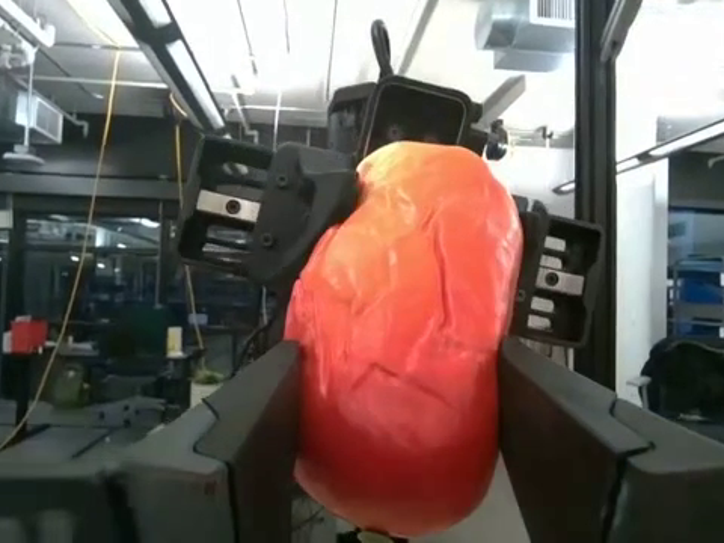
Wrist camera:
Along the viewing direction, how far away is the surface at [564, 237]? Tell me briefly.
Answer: 0.22m from the camera.
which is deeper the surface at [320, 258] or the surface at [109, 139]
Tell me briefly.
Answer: The surface at [109, 139] is further away.
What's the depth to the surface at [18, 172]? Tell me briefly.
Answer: Close to 4.66m.
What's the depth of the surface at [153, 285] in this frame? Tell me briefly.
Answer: That's 4.61m.
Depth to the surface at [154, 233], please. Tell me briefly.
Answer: 4.71m.
